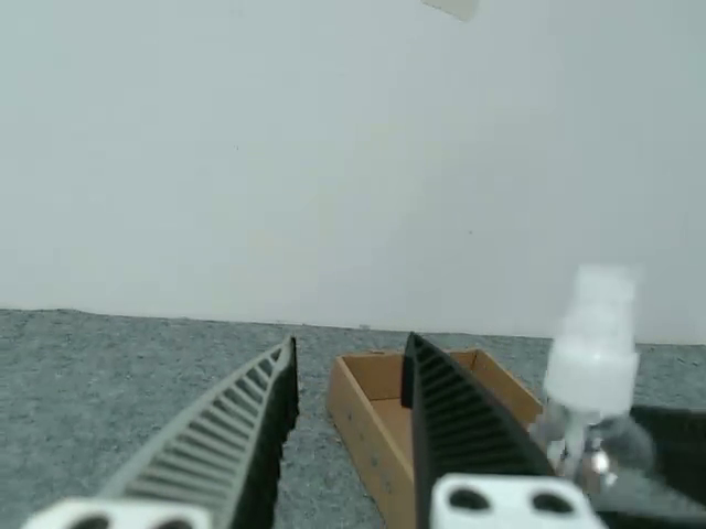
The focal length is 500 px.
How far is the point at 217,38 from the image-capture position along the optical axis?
419 mm

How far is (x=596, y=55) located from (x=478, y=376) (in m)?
0.35

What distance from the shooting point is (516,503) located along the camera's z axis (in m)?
0.07

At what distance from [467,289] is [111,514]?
55.3cm

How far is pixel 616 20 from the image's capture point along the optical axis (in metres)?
0.50

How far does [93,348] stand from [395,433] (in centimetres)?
26.9

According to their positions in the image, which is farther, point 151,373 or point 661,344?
point 661,344

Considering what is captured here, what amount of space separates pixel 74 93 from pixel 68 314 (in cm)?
20.1

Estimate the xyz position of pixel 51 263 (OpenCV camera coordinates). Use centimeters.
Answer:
(-27.5, -0.3, 45.8)

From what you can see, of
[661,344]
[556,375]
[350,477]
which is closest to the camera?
[556,375]

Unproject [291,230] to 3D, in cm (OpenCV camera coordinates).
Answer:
(-6.1, -3.7, 50.6)

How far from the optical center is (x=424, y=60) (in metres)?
0.47

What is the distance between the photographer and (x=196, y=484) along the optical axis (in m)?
0.08

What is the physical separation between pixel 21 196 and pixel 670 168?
68.6cm

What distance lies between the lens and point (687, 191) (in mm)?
617

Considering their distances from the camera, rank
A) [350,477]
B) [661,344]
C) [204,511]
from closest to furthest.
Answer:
1. [204,511]
2. [350,477]
3. [661,344]

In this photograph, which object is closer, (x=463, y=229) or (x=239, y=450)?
(x=239, y=450)

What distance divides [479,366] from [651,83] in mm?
363

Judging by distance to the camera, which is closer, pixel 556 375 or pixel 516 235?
pixel 556 375

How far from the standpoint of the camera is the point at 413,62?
46.8 centimetres

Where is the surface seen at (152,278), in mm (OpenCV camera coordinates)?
(-194, 11, 489)

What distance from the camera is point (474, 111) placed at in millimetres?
504

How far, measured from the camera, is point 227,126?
1.471 ft
